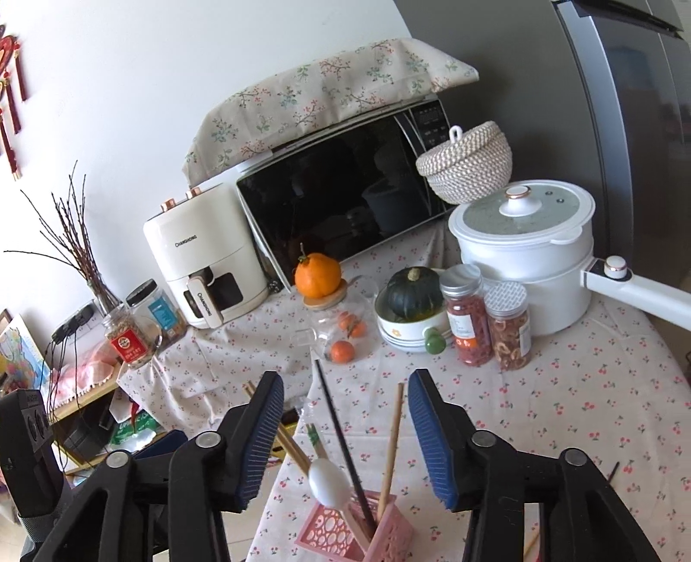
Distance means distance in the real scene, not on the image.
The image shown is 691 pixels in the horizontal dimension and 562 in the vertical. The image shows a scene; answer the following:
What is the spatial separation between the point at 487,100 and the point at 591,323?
1.912 ft

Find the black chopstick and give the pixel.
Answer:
[341,437]

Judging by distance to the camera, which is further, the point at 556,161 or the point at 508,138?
the point at 508,138

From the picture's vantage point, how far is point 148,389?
67.9 cm

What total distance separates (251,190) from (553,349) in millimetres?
582

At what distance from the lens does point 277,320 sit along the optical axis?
28.42 inches

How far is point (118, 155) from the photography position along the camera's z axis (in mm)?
709

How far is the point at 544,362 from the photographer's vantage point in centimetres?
39.4

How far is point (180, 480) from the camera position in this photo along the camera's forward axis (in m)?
0.057

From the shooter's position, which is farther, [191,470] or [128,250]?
[128,250]

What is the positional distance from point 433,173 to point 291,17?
27.90 inches

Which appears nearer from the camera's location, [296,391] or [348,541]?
[348,541]

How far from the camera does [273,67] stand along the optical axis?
28.98 inches

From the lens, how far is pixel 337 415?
478mm

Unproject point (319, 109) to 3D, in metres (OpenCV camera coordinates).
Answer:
(-0.050, -0.327, 0.510)

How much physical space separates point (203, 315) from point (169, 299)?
18.3 cm

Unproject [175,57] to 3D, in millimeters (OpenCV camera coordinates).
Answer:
(-499, -680, 645)

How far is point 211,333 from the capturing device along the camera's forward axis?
0.697 m
